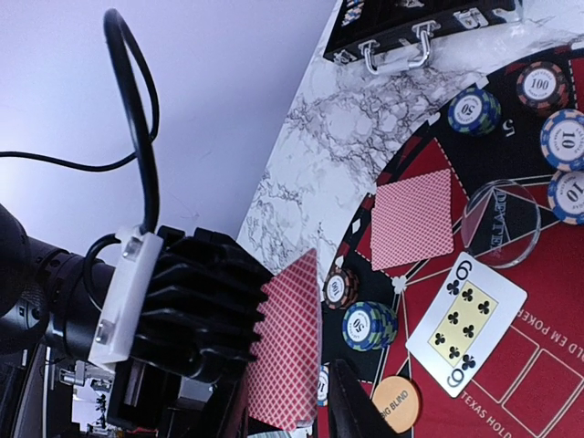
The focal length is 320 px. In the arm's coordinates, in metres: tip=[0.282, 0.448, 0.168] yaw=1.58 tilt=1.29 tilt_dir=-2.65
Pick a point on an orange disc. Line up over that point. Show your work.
Orange disc: pixel (396, 397)
Where the gripper would land: (288, 376)
Error right in the image ≈ -0.080 m, ignoring height (the point only appears right of the landing spot because of the viewpoint)
Error up in the image ≈ -0.014 m
Image right, in the arm's axes = (cos(yaw), sin(yaw)) = (cos(1.58), sin(1.58)) = (-0.009, 1.000)
Image up, in the arm's axes = (-sin(yaw), cos(yaw)) = (-1.000, -0.009)
Move = error right × image right + error up × image up = -0.080 × (-0.009, 1.000) + (-0.014) × (-1.000, -0.009) = (0.015, -0.080) m
Target = tip + move = (0.282, 0.448) + (0.015, -0.080) = (0.297, 0.368) m
Distance to move = √(0.015² + (-0.080)²) = 0.081 m
Lined up to begin with (within 0.02 m)? 0.081 ≥ 0.02, so no
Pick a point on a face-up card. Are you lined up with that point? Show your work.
Face-up card: pixel (477, 303)
Where the gripper would land: (288, 376)
Error right in the image ≈ 0.001 m
Error up in the image ≈ 0.040 m
Image right, in the arm's axes = (cos(yaw), sin(yaw)) = (cos(1.58), sin(1.58)) = (-0.009, 1.000)
Image up, in the arm's axes = (-sin(yaw), cos(yaw)) = (-1.000, -0.009)
Move = error right × image right + error up × image up = 0.001 × (-0.009, 1.000) + 0.040 × (-1.000, -0.009) = (-0.040, 0.001) m
Target = tip + move = (0.282, 0.448) + (-0.040, 0.001) = (0.242, 0.449) m
Distance to move = √((-0.040)² + 0.001²) = 0.040 m
Lined up (within 0.02 m)? 0.040 ≥ 0.02, so no
